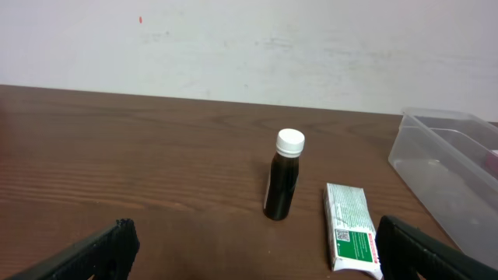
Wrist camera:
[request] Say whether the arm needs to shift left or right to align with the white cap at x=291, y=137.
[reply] right
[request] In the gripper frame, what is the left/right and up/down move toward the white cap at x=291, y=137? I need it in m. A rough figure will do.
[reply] 0.04 meters right, then 0.04 meters down
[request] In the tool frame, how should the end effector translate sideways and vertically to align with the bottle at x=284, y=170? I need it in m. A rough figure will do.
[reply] 0.04 meters right, then 0.08 meters down
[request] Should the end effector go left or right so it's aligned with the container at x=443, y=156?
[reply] right
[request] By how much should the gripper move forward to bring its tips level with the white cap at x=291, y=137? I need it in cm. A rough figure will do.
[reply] 17 centimeters
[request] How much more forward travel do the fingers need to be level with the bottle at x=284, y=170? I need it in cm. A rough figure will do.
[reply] 17 centimeters
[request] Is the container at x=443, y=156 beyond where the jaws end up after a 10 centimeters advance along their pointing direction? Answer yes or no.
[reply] yes
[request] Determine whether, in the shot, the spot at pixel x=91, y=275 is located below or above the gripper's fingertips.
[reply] below
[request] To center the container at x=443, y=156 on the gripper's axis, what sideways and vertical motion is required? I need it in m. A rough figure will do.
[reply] 0.25 meters right, then 0.09 meters down
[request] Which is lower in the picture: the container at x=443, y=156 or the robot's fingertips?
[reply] the robot's fingertips
